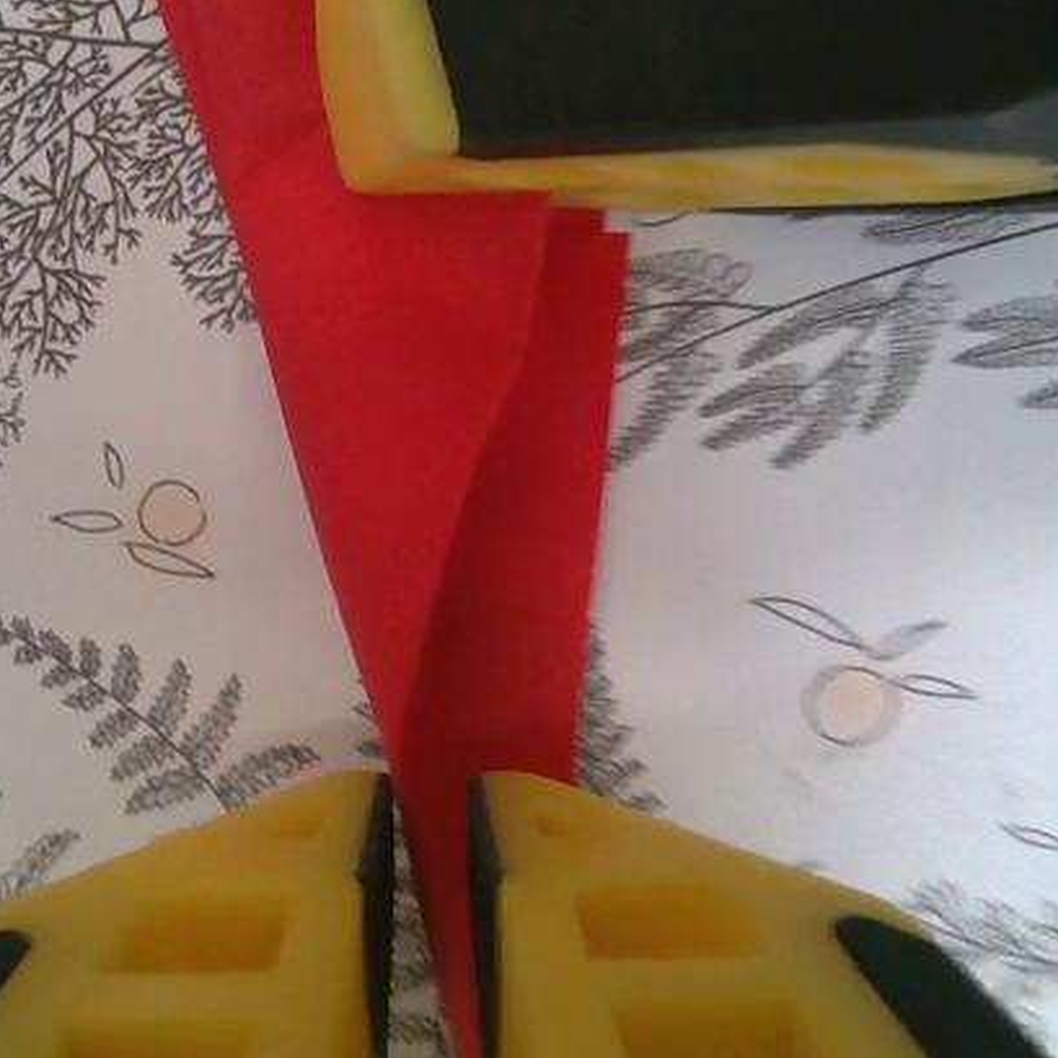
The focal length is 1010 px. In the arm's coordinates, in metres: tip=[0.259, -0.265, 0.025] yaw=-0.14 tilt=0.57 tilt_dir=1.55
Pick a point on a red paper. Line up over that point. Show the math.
Red paper: pixel (441, 329)
Going straight down, the gripper lands at: (438, 792)
Gap right in the picture ≈ 0.001 m
Gap up in the picture ≈ 0.048 m
Picture right, in the arm's axes = (cos(yaw), sin(yaw)) = (cos(-0.14), sin(-0.14)) = (0.990, -0.140)
Picture up, in the arm's axes = (-sin(yaw), cos(yaw)) = (0.140, 0.990)
Move = gap right × picture right + gap up × picture up = 0.001 × (0.990, -0.140) + 0.048 × (0.140, 0.990) = (0.008, 0.047) m
New position = tip + move = (0.259, -0.265) + (0.008, 0.047) = (0.267, -0.218) m
Distance to move = √(0.008² + 0.047²) = 0.048 m
Already lined up (within 0.02 m)? 0.048 ≥ 0.02, so no
